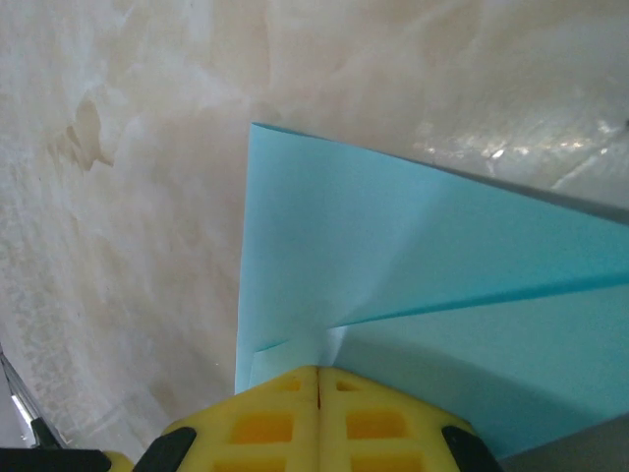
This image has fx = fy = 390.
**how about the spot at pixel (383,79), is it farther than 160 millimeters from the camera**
no

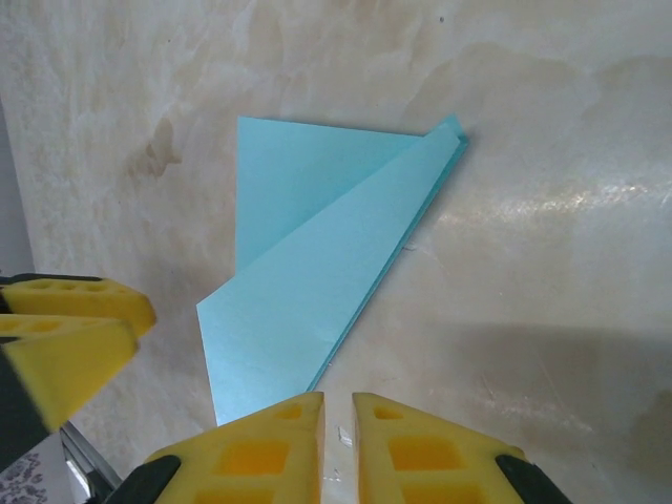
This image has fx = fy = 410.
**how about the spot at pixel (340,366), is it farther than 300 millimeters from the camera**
no

